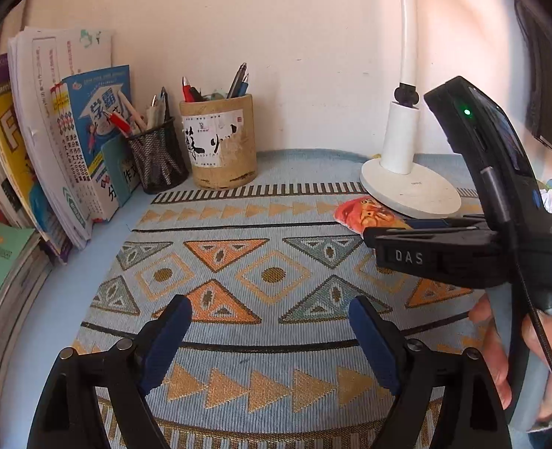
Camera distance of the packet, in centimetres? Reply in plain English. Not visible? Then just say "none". The packet lies at roughly 21.2 cm from the camera.
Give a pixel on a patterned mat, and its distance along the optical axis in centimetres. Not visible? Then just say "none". (x=232, y=277), 18.4 cm
